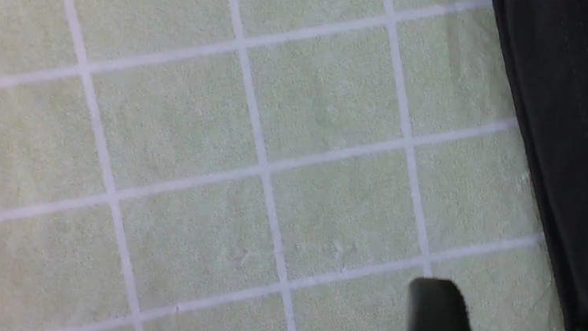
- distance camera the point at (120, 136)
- Relative to the camera, the point at (120, 136) sits at a depth of 22.7cm.
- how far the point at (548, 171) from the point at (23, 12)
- The point at (548, 171) and the point at (23, 12) sit about 17.0cm from each other.
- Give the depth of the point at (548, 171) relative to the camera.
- From the viewpoint of this photo, the point at (548, 171) is 22.9cm away.
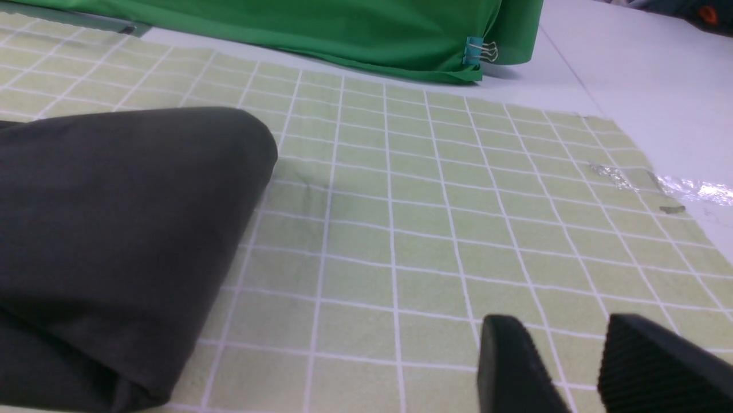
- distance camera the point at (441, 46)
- Relative to the camera, the point at (441, 46) sits at a depth of 66.2cm.
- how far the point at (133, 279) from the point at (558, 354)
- The point at (133, 279) and the point at (558, 354) sit about 23.8cm from each other.
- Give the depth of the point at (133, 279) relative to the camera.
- From the viewpoint of this photo, the point at (133, 279) is 25.0cm away.
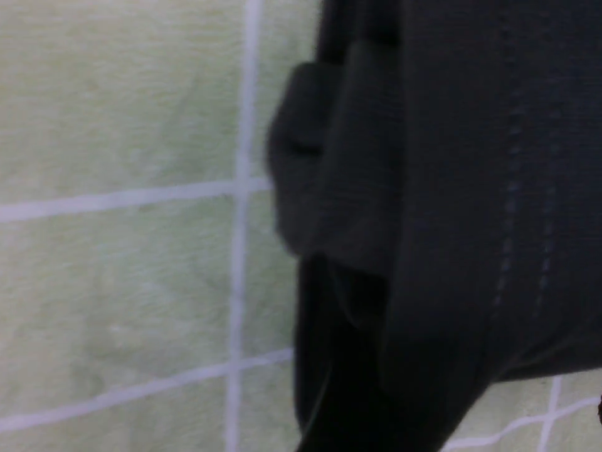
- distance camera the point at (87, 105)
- Relative to the camera, the point at (87, 105) sits at a depth of 9.6cm.
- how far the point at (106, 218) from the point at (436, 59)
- The point at (106, 218) and the point at (436, 59) sit about 6.7cm from each other.
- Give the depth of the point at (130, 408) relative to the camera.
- From the viewpoint of this photo, the point at (130, 408) is 12.0cm away.
